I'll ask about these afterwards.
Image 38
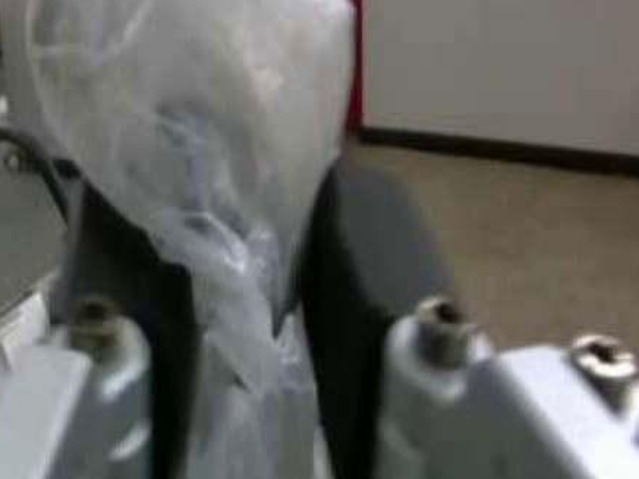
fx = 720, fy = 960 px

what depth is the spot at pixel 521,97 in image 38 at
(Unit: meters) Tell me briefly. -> Maybe 2.20 meters.
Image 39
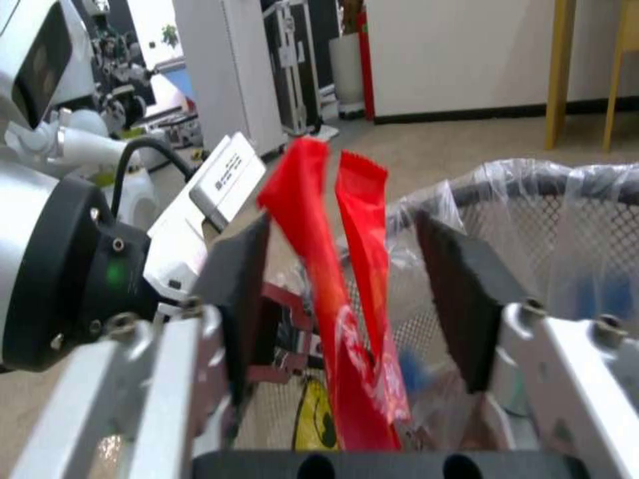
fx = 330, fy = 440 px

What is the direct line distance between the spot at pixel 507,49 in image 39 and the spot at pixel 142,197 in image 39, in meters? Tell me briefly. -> I get 1.84 meters.
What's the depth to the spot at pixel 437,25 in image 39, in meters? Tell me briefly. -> About 1.85 meters.
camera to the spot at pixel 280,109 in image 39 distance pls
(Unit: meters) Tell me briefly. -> 2.46 meters from the camera.
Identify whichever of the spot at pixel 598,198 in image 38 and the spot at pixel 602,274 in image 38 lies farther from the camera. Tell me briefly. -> The spot at pixel 598,198 in image 38.
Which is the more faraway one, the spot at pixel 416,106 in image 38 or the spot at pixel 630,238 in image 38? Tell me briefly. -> Probably the spot at pixel 416,106 in image 38.
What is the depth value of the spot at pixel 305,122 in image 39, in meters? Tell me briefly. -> Depth: 2.49 meters.
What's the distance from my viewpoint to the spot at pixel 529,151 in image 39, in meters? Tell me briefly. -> Somewhere near 1.34 meters.
